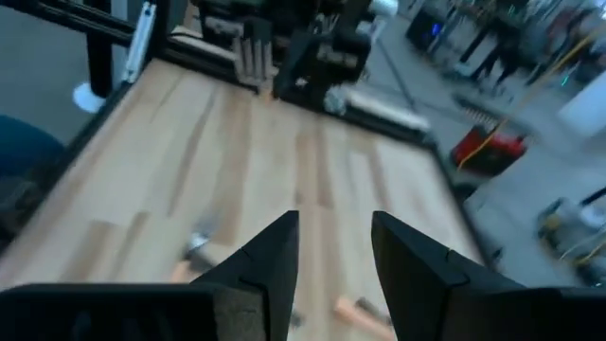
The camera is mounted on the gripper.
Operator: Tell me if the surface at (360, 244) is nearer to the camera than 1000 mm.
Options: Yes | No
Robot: Yes
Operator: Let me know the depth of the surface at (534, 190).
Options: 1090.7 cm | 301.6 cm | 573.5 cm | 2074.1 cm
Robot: 301.6 cm
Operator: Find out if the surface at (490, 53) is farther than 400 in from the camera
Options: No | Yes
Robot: No
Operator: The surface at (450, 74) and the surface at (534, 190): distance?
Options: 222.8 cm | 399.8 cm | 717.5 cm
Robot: 222.8 cm
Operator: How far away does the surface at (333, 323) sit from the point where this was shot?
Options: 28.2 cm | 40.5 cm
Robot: 40.5 cm
